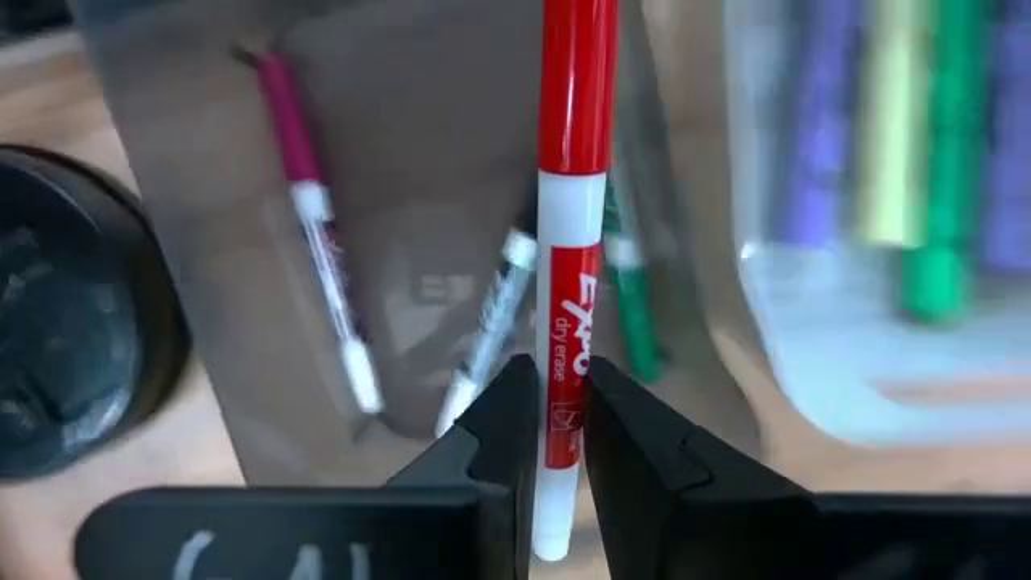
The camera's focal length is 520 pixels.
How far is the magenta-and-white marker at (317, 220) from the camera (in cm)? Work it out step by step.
Real span ≈ 14.2 cm
Opposite edges: (270, 54), (372, 413)
Span in pixels = √((372 − 270)² + (413 − 54)²) = 373 px
Distance = focal length × real span ÷ span in pixels = 520 × 14.2 ÷ 373 = 19.8 cm
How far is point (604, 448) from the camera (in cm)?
8.7
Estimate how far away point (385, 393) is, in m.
0.214
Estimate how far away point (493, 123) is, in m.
0.195
